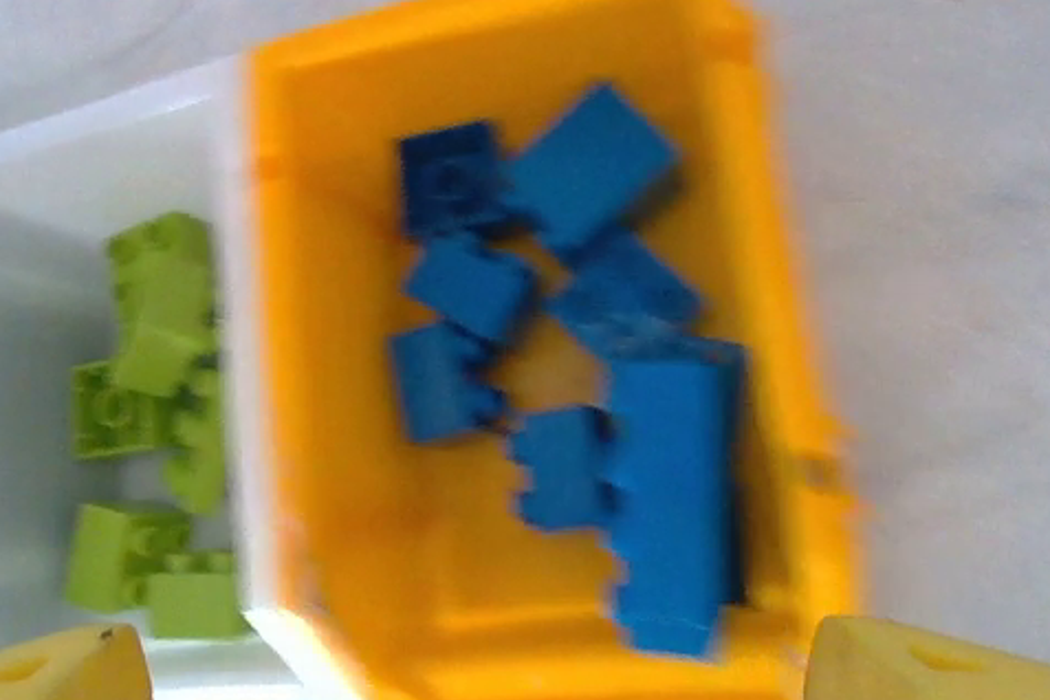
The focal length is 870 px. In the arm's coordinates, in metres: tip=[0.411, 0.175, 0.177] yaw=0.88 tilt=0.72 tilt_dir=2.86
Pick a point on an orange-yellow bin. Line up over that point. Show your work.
Orange-yellow bin: pixel (463, 617)
Where the gripper would land: (628, 586)
Gap right in the image ≈ -0.058 m
Gap up in the image ≈ -0.014 m
Image right, in the arm's axes = (cos(yaw), sin(yaw)) = (cos(0.88), sin(0.88)) = (0.637, 0.771)
Image up, in the arm's axes = (-sin(yaw), cos(yaw)) = (-0.771, 0.637)
Move = gap right × image right + gap up × image up = -0.058 × (0.637, 0.771) + (-0.014) × (-0.771, 0.637) = (-0.026, -0.054) m
Target = tip + move = (0.411, 0.175) + (-0.026, -0.054) = (0.385, 0.121) m
Distance to move = √((-0.026)² + (-0.054)²) = 0.060 m
Lined up before moving (within 0.02 m)? 0.060 ≥ 0.02, so no
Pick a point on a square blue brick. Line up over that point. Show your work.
Square blue brick: pixel (599, 161)
Where the gripper would land: (628, 586)
Gap right in the image ≈ -0.006 m
Gap up in the image ≈ 0.108 m
Image right, in the arm's axes = (cos(yaw), sin(yaw)) = (cos(0.88), sin(0.88)) = (0.637, 0.771)
Image up, in the arm's axes = (-sin(yaw), cos(yaw)) = (-0.771, 0.637)
Move = gap right × image right + gap up × image up = -0.006 × (0.637, 0.771) + 0.108 × (-0.771, 0.637) = (-0.087, 0.064) m
Target = tip + move = (0.411, 0.175) + (-0.087, 0.064) = (0.324, 0.239) m
Distance to move = √((-0.087)² + 0.064²) = 0.108 m
Lined up before moving (within 0.02 m)? 0.108 ≥ 0.02, so no
